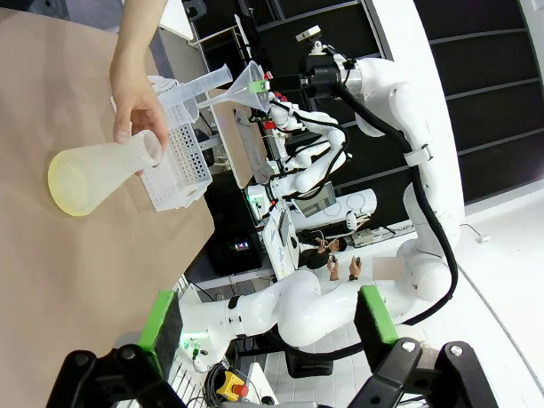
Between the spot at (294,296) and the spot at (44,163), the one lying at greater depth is the spot at (294,296).
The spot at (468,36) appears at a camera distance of 381 cm.
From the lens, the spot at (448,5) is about 373 cm away.
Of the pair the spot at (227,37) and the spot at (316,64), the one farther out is the spot at (227,37).
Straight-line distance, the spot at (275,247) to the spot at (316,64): 152 cm.
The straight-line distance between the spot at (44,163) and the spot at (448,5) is 542 cm.
